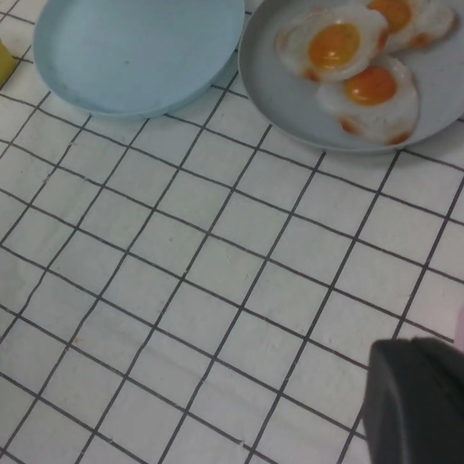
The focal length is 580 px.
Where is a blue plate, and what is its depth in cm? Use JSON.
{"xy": [130, 53], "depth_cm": 51.6}
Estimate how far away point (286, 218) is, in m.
0.426
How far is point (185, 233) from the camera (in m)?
0.436
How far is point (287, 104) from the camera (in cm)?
46.3
